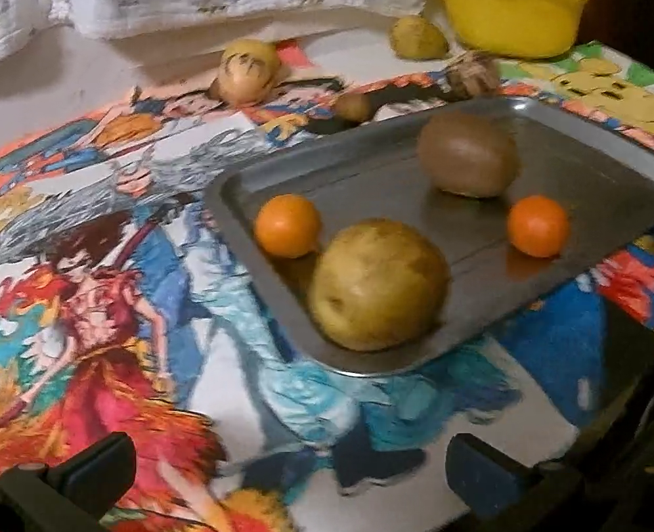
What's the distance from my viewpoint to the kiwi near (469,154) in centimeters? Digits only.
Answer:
26.9
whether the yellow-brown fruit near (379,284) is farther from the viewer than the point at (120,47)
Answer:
no
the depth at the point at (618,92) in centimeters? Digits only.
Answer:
45.9
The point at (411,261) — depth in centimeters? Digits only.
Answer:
17.8
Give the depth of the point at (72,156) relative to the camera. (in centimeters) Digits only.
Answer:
41.3
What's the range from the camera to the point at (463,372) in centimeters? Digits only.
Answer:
19.0
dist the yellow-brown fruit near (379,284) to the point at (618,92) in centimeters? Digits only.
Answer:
47.3
